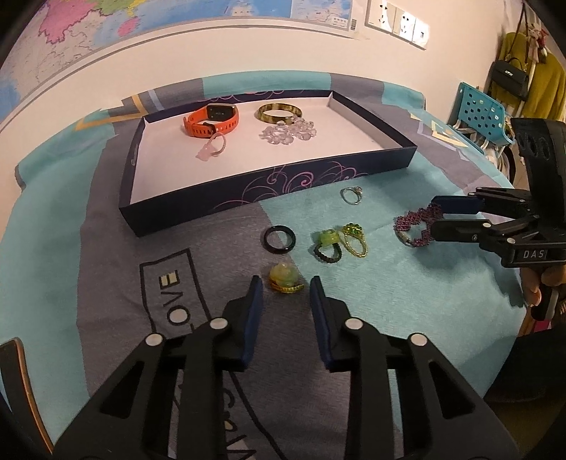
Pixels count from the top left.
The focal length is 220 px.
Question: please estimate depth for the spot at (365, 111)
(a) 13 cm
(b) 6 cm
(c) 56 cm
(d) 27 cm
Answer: (d)

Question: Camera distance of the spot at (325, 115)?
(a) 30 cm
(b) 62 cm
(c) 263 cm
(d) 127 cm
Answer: (a)

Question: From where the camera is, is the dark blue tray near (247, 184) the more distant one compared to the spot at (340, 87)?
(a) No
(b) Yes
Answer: (a)

